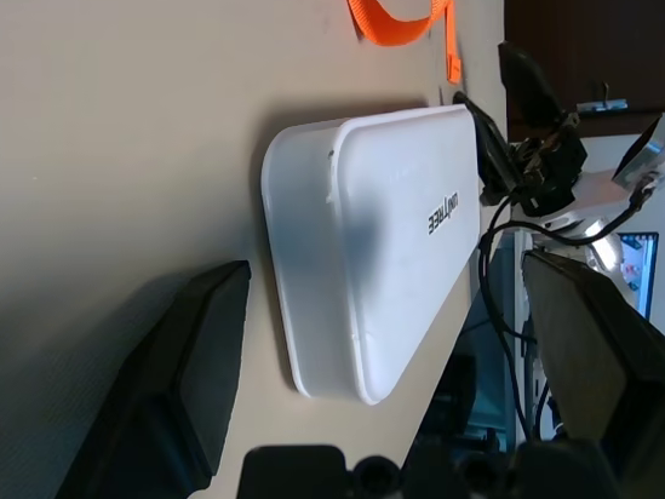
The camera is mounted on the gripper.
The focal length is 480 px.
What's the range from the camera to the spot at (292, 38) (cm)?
Estimated at 14.6cm.
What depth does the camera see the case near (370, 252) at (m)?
The depth is 0.140m.
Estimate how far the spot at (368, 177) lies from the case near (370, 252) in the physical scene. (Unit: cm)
I'd say 2.2cm.
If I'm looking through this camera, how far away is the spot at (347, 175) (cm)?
Somewhere near 12.4cm.
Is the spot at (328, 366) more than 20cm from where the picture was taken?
no
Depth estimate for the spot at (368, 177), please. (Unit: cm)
I'd estimate 13.6cm.
